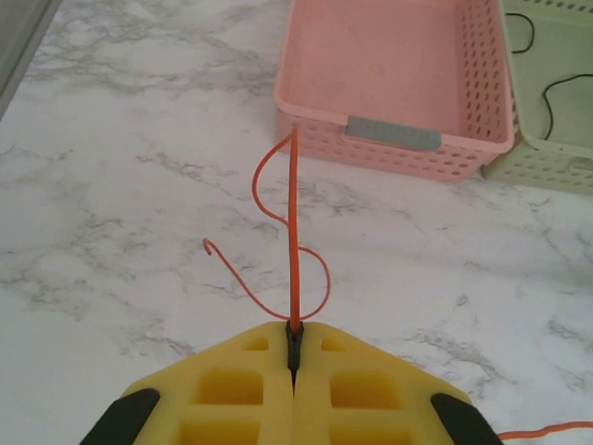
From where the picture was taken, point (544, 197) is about 436 millimetres away.
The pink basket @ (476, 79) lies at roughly 441 millimetres from the camera.
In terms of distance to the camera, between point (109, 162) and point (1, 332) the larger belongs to point (109, 162).
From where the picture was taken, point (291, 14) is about 389 millimetres away.
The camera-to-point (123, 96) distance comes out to 434 millimetres.
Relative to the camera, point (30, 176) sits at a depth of 387 millimetres.
